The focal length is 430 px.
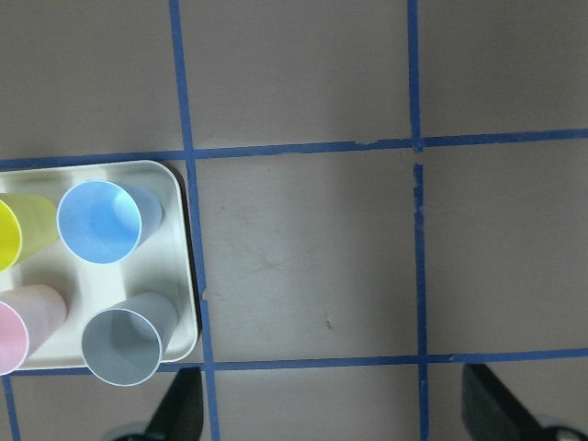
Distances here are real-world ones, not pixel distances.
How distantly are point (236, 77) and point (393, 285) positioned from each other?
0.28m

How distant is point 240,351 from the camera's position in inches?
19.07

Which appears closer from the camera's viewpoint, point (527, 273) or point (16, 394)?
point (527, 273)

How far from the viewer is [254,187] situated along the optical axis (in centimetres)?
45.8

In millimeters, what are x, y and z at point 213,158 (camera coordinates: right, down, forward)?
(-89, -68, 455)

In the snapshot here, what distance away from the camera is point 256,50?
0.44 m

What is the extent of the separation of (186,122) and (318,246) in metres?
0.19

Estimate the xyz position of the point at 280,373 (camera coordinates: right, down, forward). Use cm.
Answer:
(-1.8, 17.3, 48.6)

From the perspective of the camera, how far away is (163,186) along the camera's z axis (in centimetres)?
45.8

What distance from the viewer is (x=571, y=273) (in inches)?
18.10

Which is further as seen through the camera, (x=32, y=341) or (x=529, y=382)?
(x=529, y=382)

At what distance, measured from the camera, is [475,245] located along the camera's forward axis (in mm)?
459

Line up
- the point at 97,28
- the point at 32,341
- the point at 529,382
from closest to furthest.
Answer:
the point at 32,341 < the point at 97,28 < the point at 529,382

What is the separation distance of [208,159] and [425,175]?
23.2cm

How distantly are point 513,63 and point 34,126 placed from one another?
0.51 m

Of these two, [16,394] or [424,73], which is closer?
[424,73]

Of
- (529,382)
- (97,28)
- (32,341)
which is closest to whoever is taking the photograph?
(32,341)

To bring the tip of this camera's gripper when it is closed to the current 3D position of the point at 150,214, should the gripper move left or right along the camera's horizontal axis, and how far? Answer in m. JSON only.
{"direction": "left", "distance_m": 0.156}

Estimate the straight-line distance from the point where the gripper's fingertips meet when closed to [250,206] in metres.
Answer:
0.32

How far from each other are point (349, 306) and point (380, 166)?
157 millimetres

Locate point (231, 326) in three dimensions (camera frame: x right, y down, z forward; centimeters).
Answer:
(-7.4, 11.8, 48.1)

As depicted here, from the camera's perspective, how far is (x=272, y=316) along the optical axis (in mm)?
477

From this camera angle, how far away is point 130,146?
1.500 ft

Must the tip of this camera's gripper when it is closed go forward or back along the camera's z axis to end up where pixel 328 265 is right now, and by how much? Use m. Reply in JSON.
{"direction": "forward", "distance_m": 0.307}

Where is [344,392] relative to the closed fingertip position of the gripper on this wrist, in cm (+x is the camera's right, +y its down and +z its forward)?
(4.3, 13.8, 32.7)

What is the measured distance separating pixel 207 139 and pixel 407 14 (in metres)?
0.24

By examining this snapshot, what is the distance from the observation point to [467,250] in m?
0.46
